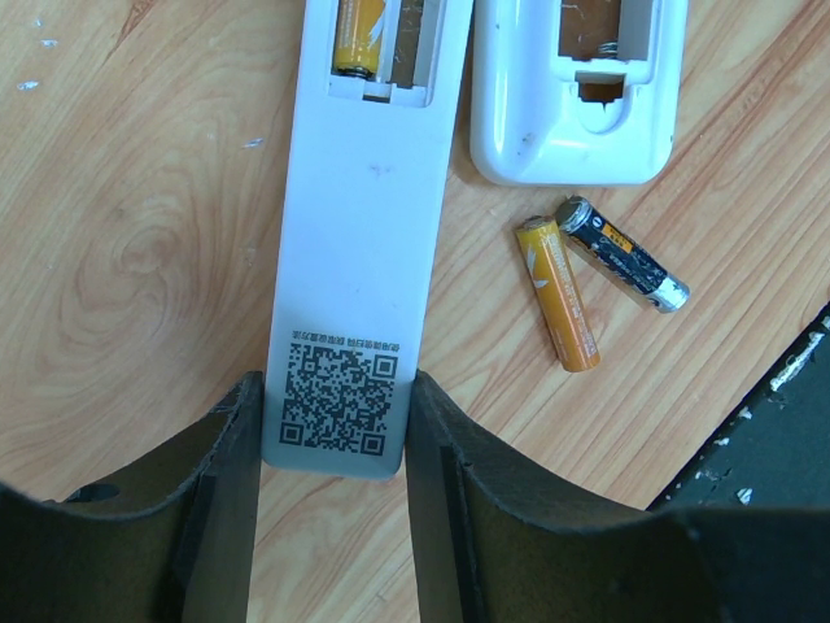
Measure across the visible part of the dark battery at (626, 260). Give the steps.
Real size: about 4.4 cm
Endpoints: (561, 204), (680, 306)
Size in pixels = sqrt((680 - 561)^2 + (306 - 204)^2) = 157 px
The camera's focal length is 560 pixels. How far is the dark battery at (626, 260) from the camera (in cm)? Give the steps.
Depth = focal length * real size / size in pixels = 560 * 4.4 / 157 = 15.7 cm
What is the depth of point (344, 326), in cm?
12.7
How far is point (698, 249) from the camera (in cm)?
15.9
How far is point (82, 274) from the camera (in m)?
0.142
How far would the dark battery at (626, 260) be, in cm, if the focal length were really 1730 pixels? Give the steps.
Depth = focal length * real size / size in pixels = 1730 * 4.4 / 157 = 48.5 cm
